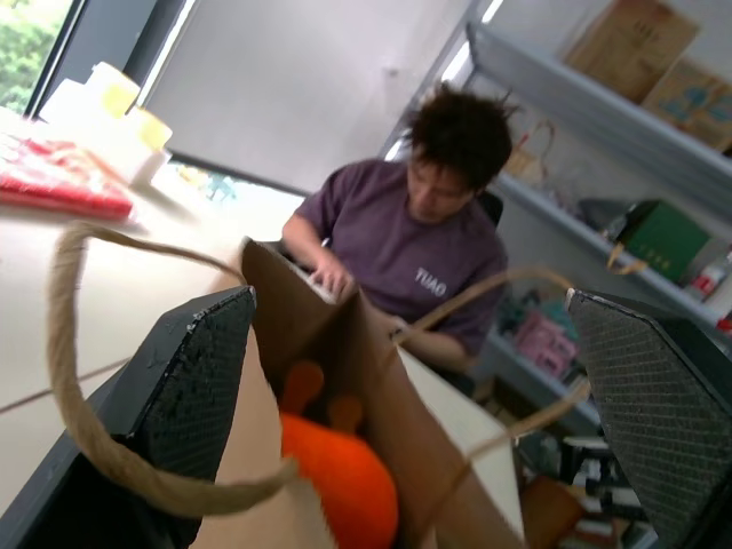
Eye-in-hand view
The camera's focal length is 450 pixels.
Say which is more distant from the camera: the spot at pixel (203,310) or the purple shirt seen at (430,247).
purple shirt seen at (430,247)
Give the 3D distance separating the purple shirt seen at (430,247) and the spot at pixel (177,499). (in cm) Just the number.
99.5
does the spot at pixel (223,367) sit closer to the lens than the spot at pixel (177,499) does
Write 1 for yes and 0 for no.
0
